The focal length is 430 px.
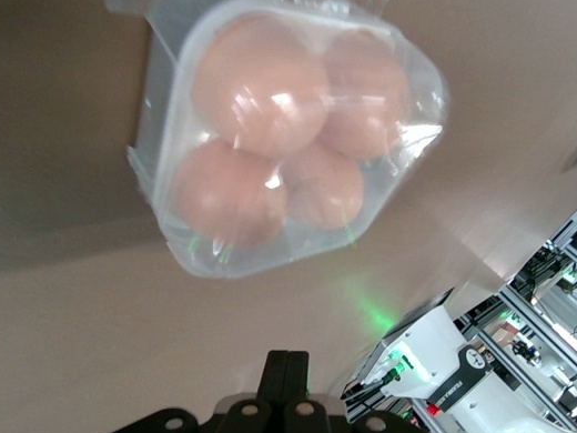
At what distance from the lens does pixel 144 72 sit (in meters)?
0.159

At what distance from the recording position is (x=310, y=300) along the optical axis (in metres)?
0.414

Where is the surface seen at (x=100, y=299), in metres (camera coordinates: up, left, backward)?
(-0.044, 0.099, -0.233)

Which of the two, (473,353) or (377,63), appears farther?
(473,353)

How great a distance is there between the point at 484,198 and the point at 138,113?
1.574 feet

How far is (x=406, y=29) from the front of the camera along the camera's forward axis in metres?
0.225

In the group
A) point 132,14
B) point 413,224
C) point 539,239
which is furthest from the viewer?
point 539,239

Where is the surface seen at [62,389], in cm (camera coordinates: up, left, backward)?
(-10.6, 13.8, -27.0)

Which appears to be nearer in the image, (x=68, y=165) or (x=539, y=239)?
(x=68, y=165)

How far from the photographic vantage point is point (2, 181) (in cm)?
15.8

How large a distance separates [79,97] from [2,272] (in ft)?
0.282

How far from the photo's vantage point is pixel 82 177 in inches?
6.90

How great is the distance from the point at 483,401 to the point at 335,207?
0.680m

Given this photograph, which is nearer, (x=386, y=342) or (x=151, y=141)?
(x=151, y=141)

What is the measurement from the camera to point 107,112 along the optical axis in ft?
0.532

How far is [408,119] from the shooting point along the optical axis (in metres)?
0.182

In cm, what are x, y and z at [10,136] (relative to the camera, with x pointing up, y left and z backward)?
(2.7, 9.3, -14.8)

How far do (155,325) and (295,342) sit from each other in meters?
0.228

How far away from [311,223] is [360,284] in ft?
0.974

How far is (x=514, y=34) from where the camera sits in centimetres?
29.6

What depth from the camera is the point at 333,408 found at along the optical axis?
0.437 ft

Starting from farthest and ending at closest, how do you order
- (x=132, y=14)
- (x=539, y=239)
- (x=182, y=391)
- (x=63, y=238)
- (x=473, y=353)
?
(x=539, y=239)
(x=473, y=353)
(x=182, y=391)
(x=63, y=238)
(x=132, y=14)

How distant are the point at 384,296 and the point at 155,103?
0.475 meters
